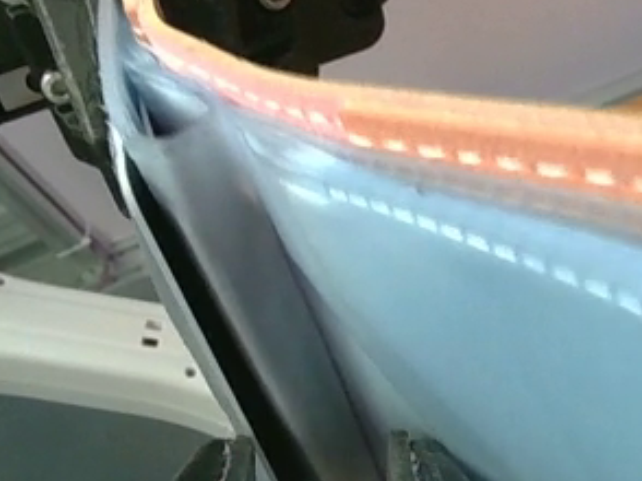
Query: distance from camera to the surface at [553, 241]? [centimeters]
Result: Approximately 5.8 cm.
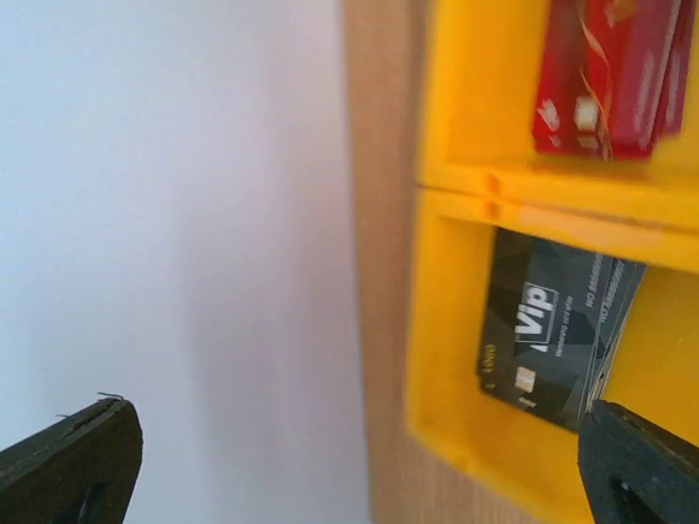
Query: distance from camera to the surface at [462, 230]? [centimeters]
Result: Approximately 21.0 cm.
